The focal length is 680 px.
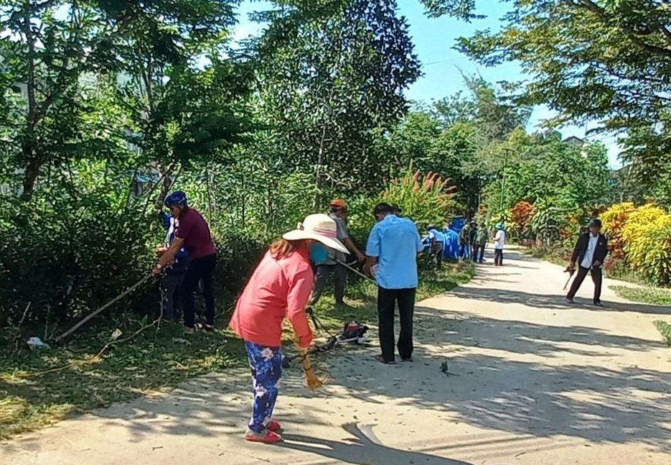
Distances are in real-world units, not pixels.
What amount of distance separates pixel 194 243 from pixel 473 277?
38.1ft

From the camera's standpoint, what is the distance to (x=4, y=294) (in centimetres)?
668

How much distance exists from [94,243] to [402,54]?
1114cm

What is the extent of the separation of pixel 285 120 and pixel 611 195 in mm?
22030

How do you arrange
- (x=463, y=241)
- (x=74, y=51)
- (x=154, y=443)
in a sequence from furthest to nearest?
1. (x=463, y=241)
2. (x=74, y=51)
3. (x=154, y=443)

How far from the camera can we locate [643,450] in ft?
16.6

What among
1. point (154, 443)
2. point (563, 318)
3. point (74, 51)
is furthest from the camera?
point (563, 318)

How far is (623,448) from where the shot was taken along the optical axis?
5.08 metres

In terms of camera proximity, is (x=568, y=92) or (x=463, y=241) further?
(x=463, y=241)

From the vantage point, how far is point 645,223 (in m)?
20.9

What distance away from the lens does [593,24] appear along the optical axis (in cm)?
1009

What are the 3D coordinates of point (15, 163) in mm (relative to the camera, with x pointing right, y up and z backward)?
(-3429, 742, -7138)

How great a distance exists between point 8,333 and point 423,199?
12133 mm

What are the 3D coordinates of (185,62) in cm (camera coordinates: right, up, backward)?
(-196, 222, -874)

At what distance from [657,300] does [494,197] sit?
874 inches

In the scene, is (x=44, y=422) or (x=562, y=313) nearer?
(x=44, y=422)

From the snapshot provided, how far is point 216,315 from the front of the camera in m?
9.18

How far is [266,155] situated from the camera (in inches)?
543

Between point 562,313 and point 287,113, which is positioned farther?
point 287,113

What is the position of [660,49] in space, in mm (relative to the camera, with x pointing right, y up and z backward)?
(4653, 2633, -9799)

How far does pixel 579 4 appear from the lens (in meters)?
10.2

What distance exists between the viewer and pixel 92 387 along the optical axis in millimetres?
5604

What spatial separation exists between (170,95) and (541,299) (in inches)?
355
